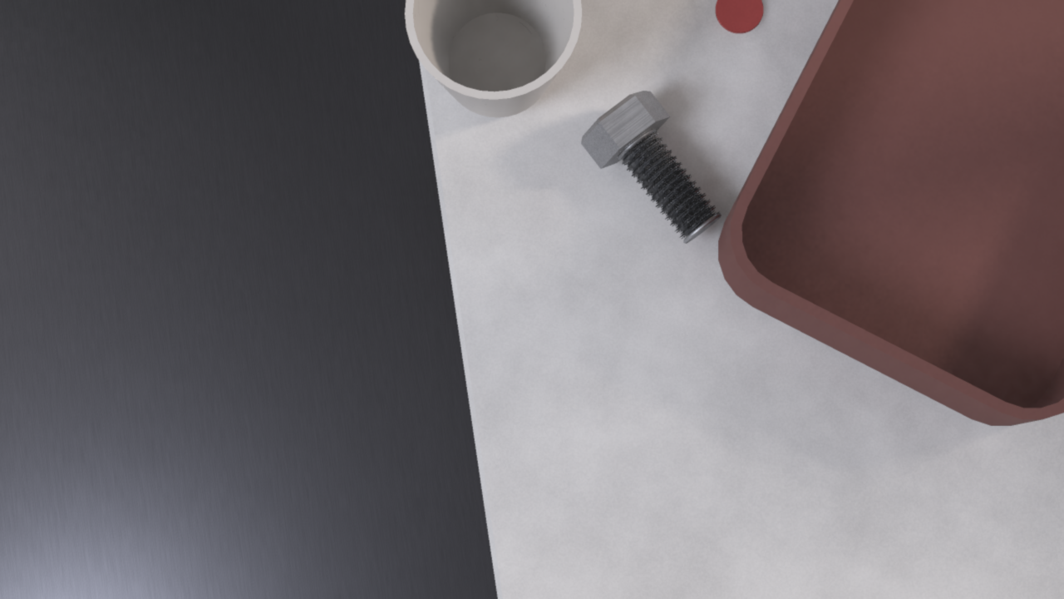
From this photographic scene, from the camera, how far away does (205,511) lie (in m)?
1.583

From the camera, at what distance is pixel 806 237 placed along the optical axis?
2.533 ft

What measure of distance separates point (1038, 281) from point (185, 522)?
3.195 ft

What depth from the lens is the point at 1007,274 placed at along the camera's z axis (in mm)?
770

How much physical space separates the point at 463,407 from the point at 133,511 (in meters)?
0.292

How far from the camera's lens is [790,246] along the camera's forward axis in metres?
0.771

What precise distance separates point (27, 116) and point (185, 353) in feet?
0.822

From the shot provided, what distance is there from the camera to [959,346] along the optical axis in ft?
2.515

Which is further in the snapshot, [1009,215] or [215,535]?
[215,535]

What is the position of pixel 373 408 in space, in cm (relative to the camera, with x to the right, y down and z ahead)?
(-13.5, 9.2, 159.3)

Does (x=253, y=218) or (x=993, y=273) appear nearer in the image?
(x=993, y=273)

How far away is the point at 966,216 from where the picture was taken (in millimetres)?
773

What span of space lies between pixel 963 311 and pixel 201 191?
96.9 centimetres

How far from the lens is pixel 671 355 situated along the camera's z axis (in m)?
0.771

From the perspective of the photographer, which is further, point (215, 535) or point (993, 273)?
point (215, 535)

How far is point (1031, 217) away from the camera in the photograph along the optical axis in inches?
30.43

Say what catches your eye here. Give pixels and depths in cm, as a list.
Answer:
- cup [494, 48]: 78.2 cm

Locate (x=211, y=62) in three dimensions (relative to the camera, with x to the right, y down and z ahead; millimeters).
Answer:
(-279, -206, 1628)
